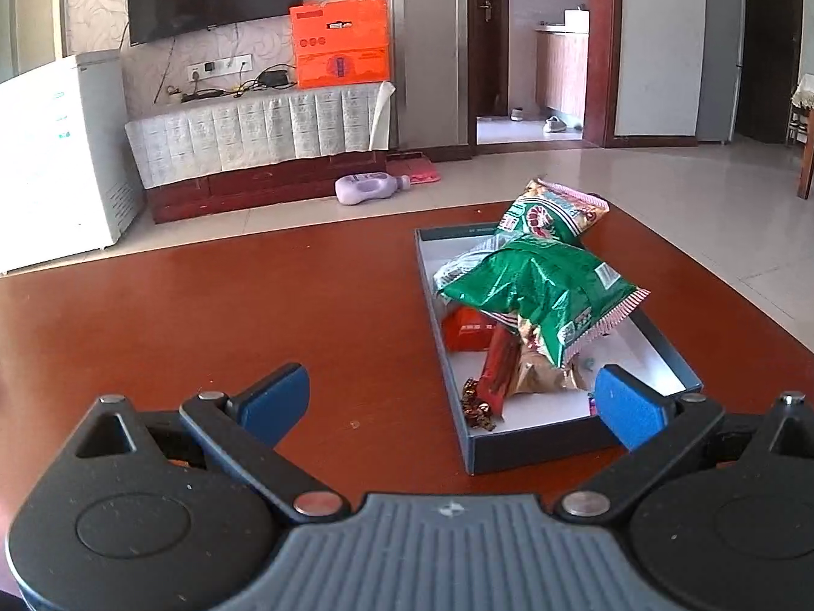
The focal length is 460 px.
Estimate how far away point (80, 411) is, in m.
0.293
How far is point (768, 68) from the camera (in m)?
3.356
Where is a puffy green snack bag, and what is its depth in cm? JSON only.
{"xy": [567, 297], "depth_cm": 29.5}
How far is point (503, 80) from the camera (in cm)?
366.3
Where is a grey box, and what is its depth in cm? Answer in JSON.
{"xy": [489, 453], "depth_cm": 26.5}
